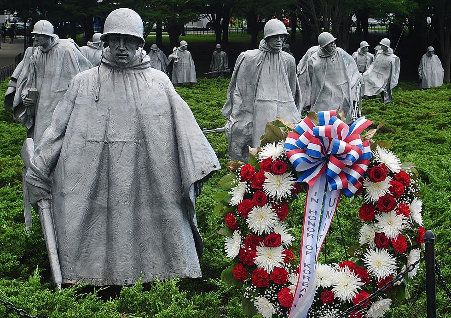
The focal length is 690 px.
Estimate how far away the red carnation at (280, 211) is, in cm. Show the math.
Opposite edges: (281, 202), (281, 220)
True size ~ 12.8 cm
Size in the image = 220 - 202 = 18 px
Depth = focal length * true size / size in the image = 690 * 12.8 / 18 = 490.7 cm
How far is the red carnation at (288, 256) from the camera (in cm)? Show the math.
Opposite edges: (288, 249), (288, 262)
True size ~ 9.5 cm
Size in the image = 262 - 249 = 13 px
Depth = focal length * true size / size in the image = 690 * 9.5 / 13 = 504.2 cm
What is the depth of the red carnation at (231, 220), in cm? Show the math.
Opposite edges: (227, 213), (233, 230)
True size ~ 12.9 cm
Size in the image = sqrt((233 - 227)**2 + (230 - 213)**2) = 18 px
Depth = focal length * true size / size in the image = 690 * 12.9 / 18 = 494.5 cm
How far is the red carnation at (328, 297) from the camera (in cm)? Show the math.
Opposite edges: (326, 289), (326, 304)
True size ~ 10.5 cm
Size in the image = 304 - 289 = 15 px
Depth = focal length * true size / size in the image = 690 * 10.5 / 15 = 483.0 cm
